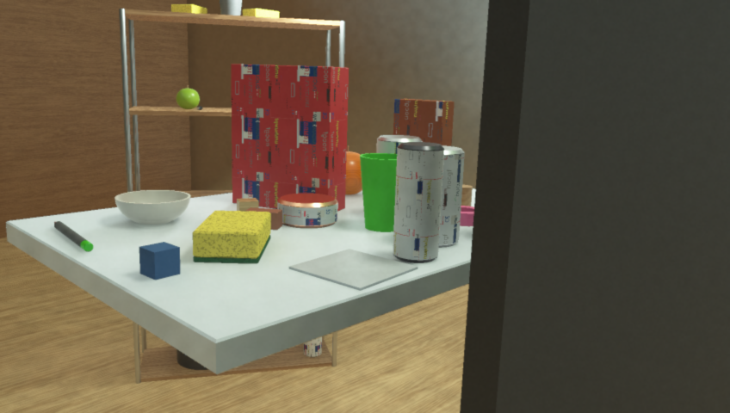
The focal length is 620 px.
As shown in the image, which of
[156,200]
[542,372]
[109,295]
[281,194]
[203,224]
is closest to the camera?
[542,372]

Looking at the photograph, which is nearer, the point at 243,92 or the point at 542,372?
the point at 542,372

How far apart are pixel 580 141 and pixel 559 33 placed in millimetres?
59

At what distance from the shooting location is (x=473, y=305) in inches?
11.59

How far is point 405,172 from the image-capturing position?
0.690m

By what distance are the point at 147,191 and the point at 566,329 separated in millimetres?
710

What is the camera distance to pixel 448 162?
0.753 m

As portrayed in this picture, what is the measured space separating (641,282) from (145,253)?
0.460 metres

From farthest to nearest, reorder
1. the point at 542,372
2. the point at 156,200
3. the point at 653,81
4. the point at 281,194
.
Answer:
the point at 281,194
the point at 156,200
the point at 653,81
the point at 542,372

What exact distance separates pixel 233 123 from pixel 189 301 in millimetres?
462

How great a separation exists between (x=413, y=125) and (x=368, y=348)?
4.880 ft

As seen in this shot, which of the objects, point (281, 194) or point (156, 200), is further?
point (281, 194)

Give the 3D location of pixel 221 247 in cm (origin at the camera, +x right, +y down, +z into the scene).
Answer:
(-15.7, 4.5, 68.1)

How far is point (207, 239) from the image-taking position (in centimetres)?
67.8

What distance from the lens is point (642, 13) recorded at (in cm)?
33.6

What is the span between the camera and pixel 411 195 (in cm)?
69.1

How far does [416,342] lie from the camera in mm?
2405

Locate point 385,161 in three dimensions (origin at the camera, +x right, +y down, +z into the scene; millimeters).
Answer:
(27, -59, 816)

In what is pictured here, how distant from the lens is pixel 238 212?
2.535 ft

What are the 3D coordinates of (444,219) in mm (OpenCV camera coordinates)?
(98, 16, 768)

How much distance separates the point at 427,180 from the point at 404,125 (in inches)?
13.86

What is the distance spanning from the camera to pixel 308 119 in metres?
0.919

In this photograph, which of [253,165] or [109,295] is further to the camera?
[253,165]
